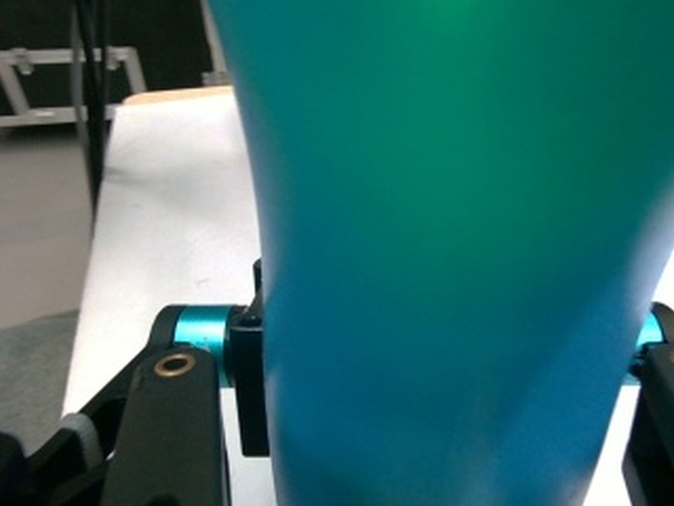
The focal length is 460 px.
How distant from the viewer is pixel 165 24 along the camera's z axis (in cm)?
153.5

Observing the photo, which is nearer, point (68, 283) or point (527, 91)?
point (527, 91)

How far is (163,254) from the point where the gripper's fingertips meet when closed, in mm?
202

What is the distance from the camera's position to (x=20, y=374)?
34.1 cm

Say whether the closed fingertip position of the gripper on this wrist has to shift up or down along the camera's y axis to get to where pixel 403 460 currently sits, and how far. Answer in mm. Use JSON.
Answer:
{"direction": "down", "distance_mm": 23}

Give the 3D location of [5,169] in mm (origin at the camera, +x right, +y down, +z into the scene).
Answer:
(-1257, -317, 1776)

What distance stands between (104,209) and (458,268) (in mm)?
317

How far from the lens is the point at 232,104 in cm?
45.7

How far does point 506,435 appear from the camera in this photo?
0.204 ft

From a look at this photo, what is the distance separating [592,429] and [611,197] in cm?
4.0

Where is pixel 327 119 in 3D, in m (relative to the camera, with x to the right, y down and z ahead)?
(-0.001, -0.014, 0.047)

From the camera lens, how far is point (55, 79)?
170.3 cm

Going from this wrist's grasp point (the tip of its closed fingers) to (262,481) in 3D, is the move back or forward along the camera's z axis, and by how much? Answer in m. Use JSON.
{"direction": "forward", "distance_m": 0.062}

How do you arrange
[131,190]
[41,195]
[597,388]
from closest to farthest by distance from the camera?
[597,388] → [131,190] → [41,195]

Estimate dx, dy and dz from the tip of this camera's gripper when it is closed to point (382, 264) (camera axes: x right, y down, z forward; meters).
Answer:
(-0.008, -0.005, -0.060)

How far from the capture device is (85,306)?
9.64 inches

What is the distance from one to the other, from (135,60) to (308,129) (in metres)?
1.796

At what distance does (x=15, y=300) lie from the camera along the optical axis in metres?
1.242

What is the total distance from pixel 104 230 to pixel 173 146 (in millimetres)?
117

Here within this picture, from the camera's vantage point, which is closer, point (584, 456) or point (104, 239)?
point (584, 456)

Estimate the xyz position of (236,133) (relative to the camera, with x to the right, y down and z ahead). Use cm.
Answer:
(-8.7, -10.4, 40.4)

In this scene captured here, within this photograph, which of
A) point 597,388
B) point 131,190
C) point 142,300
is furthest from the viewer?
point 131,190

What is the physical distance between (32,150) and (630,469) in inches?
89.50

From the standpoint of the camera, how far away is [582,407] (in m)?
0.063

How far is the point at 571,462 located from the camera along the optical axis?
69 millimetres

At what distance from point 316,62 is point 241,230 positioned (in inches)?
10.14

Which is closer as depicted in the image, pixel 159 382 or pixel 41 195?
pixel 159 382
